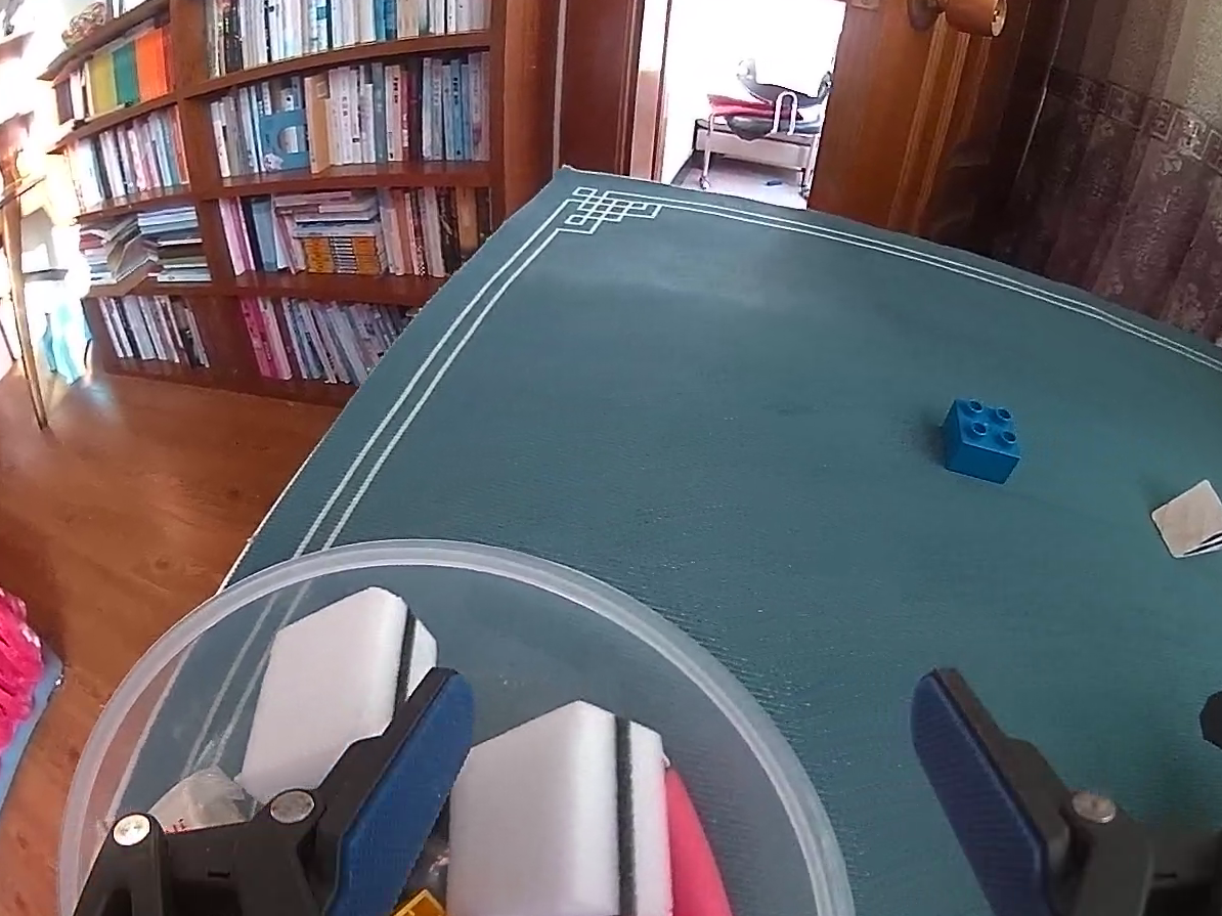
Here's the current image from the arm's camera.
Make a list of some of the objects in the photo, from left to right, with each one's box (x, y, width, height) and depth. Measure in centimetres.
- white sponge block: [238, 587, 198, 214], 13.6 cm
- blue toy brick: [943, 399, 78, 84], 26.2 cm

